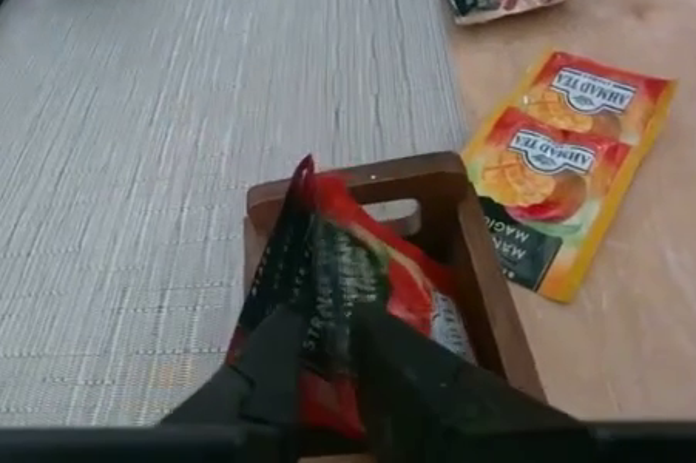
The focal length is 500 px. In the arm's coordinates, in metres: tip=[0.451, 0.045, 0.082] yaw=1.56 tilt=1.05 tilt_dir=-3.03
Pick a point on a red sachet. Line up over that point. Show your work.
Red sachet: pixel (372, 278)
Going straight down, the gripper lands at: (329, 339)
Gap right in the picture ≈ 0.013 m
Gap up in the picture ≈ 0.020 m
Picture right, in the arm's axes = (cos(yaw), sin(yaw)) = (cos(1.56), sin(1.56)) = (0.011, 1.000)
Picture up, in the arm's axes = (-sin(yaw), cos(yaw)) = (-1.000, 0.011)
Move = gap right * picture right + gap up * picture up = 0.013 * (0.011, 1.000) + 0.020 * (-1.000, 0.011) = (-0.020, 0.013) m
Goal = tip + move = (0.451, 0.045) + (-0.020, 0.013) = (0.431, 0.058) m
Distance to move = sqrt((-0.020)^2 + 0.013^2) = 0.024 m
Lined up already (within 0.02 m)? 0.024 >= 0.02, so no
